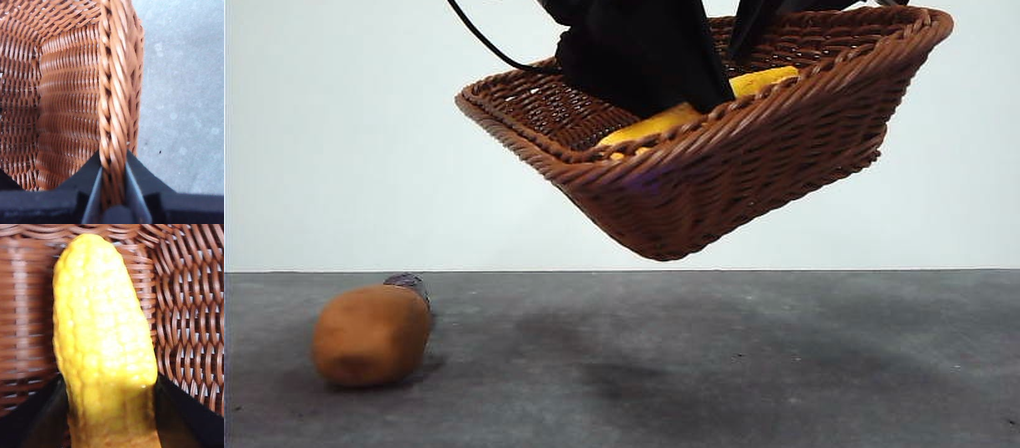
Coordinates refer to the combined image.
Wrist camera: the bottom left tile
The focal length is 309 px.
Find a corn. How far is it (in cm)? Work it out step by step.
Location: (102, 339)
Edge pixels: (59, 369), (154, 353)
Apparent span = sqrt((154 - 59)**2 + (369 - 353)**2) = 96 px
Real span ~ 3.8 cm
Distance = focal length * real span / apparent span = 309 * 3.8 / 96 = 12.2 cm
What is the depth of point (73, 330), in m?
0.118
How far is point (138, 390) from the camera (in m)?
0.118
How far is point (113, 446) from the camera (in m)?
0.118
